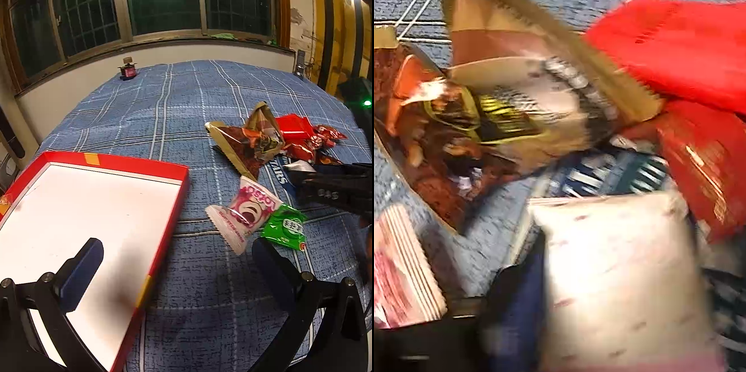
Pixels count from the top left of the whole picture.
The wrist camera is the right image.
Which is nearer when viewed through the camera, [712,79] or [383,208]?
[712,79]

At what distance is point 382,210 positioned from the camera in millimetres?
154

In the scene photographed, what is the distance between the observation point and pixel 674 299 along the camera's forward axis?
10.5 centimetres

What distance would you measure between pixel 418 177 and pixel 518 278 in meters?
0.052

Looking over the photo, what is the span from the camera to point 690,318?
0.102m

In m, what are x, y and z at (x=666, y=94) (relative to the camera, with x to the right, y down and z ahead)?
(0.037, -0.032, 0.124)

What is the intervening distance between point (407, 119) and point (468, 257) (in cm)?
5.5

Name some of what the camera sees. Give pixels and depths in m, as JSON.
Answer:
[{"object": "flat red bag", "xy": [734, 54], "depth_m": 0.113}, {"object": "gold-and-brown bag", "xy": [491, 109], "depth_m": 0.109}]

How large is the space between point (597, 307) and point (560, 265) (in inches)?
0.65

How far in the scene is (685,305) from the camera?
104mm

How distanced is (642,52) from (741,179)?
0.068 m

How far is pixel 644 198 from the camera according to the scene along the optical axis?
119mm

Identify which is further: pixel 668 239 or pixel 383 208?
pixel 383 208

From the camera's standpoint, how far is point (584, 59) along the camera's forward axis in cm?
10.9

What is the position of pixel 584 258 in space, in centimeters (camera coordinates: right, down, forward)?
(0.7, 2.2, 11.1)

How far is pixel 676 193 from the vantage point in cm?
11.8

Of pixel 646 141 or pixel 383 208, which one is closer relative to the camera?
pixel 646 141

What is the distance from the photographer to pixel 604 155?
143mm
